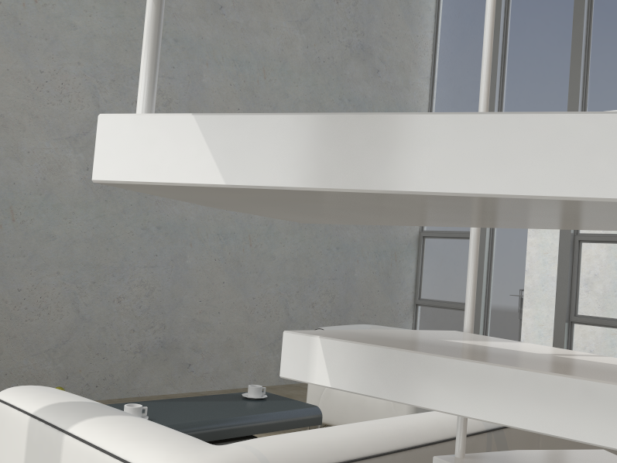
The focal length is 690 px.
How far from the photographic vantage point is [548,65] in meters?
6.86

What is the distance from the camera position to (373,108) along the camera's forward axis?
283 inches

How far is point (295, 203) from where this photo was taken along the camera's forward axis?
2.08 feet

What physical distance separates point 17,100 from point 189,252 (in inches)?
68.1

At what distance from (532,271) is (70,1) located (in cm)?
478

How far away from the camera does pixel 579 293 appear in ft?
21.0

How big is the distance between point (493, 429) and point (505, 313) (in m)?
5.27

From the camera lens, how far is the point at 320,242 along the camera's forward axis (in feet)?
21.9

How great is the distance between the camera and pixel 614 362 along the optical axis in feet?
2.59

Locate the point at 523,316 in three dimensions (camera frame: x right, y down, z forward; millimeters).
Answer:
(2150, 847, 6789)

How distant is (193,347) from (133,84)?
7.05 feet

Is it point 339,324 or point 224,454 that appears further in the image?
point 339,324

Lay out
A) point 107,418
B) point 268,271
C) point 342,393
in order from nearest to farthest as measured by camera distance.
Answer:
point 107,418
point 342,393
point 268,271

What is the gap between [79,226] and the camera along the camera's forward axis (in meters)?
4.98

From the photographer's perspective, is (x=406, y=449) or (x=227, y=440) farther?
(x=227, y=440)

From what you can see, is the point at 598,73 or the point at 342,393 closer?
the point at 342,393

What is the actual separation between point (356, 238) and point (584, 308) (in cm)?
229

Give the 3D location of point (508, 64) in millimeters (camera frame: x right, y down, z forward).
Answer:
(2109, -1761, 7196)

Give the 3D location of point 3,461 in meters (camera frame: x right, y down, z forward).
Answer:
(-0.77, 0.58, 1.75)

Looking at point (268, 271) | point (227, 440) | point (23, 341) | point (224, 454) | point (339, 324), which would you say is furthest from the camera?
point (339, 324)

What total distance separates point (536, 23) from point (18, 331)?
5.63m

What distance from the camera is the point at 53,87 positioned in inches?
190

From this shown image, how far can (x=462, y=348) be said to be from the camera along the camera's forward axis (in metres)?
0.83
